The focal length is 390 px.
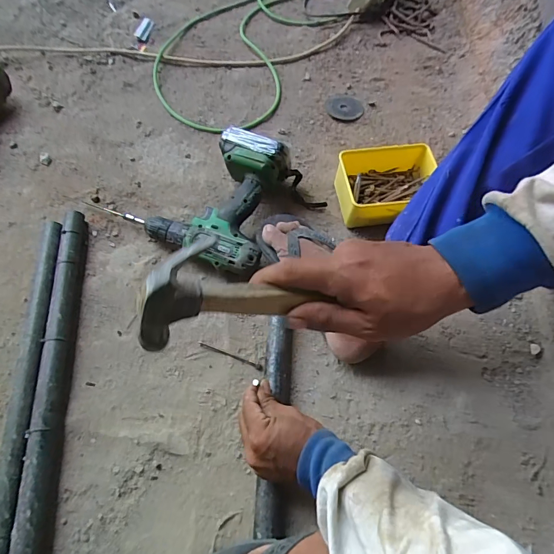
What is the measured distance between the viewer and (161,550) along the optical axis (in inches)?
17.53

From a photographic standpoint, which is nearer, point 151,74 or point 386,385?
point 386,385

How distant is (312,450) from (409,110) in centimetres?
68.8

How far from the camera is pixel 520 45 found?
687mm

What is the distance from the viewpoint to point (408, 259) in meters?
0.291

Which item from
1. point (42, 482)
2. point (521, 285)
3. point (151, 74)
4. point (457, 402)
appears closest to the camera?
point (521, 285)

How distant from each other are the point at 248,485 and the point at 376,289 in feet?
1.117

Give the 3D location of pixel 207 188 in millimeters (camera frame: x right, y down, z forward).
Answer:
(-124, -158, 690)

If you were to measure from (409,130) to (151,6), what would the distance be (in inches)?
27.38

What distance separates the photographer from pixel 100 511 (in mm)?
467

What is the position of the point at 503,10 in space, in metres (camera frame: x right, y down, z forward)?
(0.440, -0.518, 0.754)

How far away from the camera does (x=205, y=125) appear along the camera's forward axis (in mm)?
763

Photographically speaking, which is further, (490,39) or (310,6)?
(310,6)

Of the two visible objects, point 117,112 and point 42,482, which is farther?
point 117,112

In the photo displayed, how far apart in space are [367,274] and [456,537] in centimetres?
19.1

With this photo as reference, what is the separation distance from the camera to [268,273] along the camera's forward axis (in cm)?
29.4

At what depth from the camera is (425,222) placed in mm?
430

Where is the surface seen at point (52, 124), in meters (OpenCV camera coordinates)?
(-0.442, -0.300, 0.763)

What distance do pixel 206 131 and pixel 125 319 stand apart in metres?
0.398

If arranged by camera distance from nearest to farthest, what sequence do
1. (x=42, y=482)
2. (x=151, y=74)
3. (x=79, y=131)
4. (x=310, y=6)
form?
(x=42, y=482) < (x=79, y=131) < (x=151, y=74) < (x=310, y=6)

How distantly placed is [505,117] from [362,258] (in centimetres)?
23.5

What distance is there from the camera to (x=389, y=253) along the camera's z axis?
0.292 m

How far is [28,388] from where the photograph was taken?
1.656 ft
